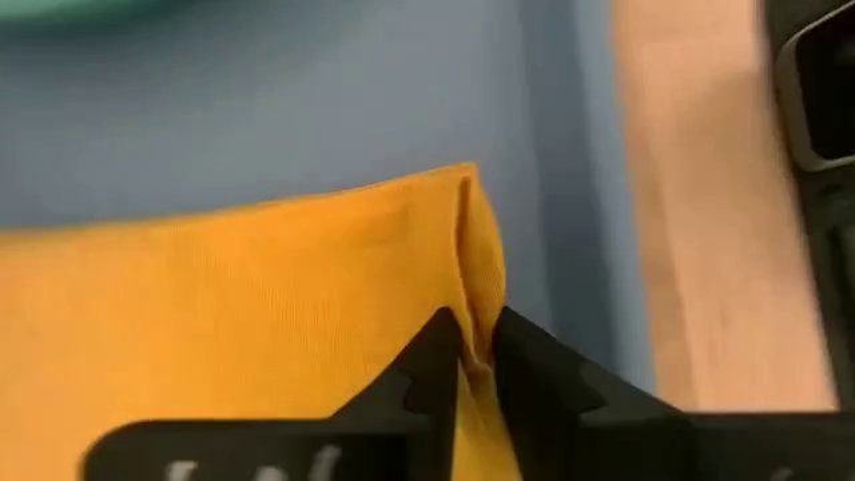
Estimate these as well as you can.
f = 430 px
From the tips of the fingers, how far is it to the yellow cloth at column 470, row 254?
The straight-line distance between the gripper tips and the yellow cloth at column 470, row 254 is 0.017 m.
